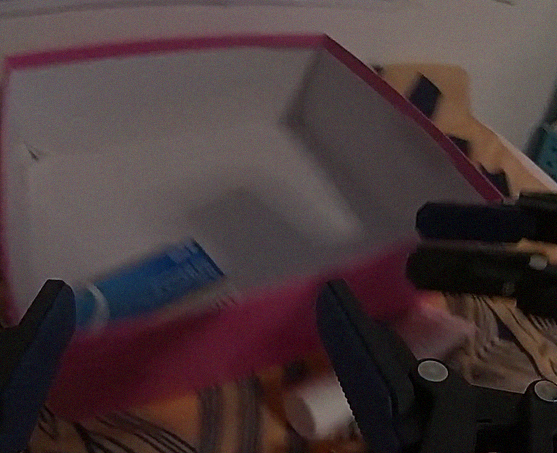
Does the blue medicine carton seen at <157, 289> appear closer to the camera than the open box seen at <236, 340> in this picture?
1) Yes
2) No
2
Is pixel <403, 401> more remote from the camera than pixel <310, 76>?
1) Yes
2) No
2
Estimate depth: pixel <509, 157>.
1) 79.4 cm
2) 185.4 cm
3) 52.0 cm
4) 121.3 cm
3
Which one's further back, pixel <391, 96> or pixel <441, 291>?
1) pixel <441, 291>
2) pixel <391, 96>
2
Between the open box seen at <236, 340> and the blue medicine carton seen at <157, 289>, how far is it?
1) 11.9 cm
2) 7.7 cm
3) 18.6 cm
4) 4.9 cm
2
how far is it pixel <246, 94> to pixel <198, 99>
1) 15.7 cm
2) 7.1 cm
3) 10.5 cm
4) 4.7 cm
4
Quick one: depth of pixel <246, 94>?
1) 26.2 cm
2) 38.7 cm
2
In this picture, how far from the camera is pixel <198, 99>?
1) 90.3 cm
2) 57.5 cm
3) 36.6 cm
3
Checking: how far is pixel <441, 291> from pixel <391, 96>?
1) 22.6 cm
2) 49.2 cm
1
